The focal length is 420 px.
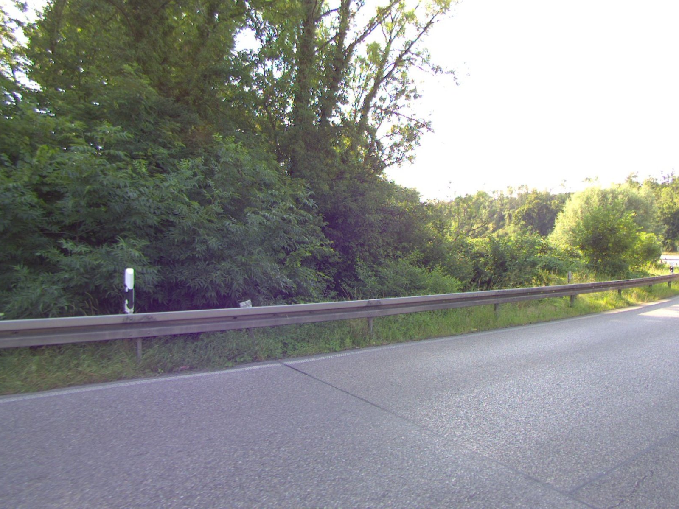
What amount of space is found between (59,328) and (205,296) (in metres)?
2.14

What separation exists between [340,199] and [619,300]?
9915mm

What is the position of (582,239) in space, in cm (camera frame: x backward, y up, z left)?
(-2245, 76, -1258)

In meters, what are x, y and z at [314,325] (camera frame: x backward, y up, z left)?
(-7.29, -1.20, 0.45)

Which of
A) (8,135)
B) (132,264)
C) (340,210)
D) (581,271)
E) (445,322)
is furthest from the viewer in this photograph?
(581,271)

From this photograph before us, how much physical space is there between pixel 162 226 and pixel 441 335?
5.65 metres

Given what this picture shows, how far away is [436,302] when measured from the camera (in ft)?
28.5

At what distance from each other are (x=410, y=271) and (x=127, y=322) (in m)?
10.6

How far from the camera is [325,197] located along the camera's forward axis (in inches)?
618

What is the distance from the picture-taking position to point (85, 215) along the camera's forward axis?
23.8ft

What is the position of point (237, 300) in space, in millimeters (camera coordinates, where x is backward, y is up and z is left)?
(-7070, -755, 1748)

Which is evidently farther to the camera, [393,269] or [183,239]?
[393,269]

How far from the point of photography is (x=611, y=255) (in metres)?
21.3

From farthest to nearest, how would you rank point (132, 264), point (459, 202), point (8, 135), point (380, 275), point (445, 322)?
point (459, 202) → point (380, 275) → point (445, 322) → point (8, 135) → point (132, 264)

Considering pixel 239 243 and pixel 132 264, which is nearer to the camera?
pixel 132 264

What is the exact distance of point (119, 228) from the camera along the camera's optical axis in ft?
21.0

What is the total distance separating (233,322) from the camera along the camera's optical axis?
6.07 m

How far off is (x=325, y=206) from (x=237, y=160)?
278 inches

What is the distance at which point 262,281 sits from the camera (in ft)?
24.4

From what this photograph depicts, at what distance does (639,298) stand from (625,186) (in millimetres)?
39467

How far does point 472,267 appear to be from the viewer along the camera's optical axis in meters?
25.2

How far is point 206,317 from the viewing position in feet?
19.4
